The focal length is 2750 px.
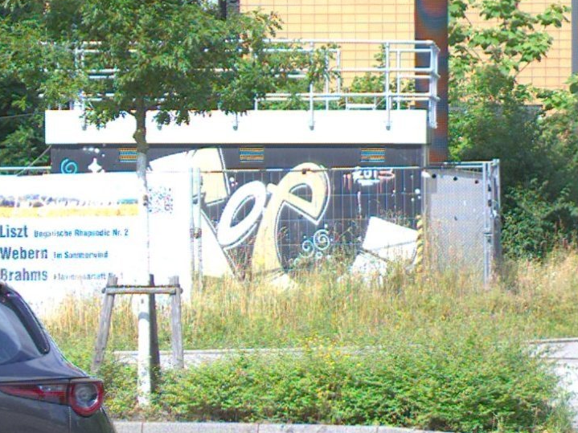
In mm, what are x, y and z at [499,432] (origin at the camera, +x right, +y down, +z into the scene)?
(1720, 1754, 22514)

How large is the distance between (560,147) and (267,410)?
69.6 ft

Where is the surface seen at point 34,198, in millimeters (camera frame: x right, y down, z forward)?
(-3099, -219, 33571)

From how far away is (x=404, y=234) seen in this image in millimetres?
33970

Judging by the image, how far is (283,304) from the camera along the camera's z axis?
31.6 metres

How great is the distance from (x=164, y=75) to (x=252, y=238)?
444 inches

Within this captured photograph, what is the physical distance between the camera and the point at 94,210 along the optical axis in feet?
110

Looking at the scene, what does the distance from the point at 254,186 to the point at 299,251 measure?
97cm

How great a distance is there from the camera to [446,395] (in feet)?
74.1

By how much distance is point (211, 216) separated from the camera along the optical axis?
3297 centimetres

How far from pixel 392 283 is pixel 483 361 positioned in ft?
32.5

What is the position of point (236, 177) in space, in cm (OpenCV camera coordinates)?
(-65, -49, 3413)

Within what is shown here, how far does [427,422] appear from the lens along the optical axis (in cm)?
2278

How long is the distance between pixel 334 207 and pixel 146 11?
36.6 ft

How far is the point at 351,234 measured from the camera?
34.0 meters

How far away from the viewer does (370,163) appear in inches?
1337

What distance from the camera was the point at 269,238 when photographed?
34.0 metres
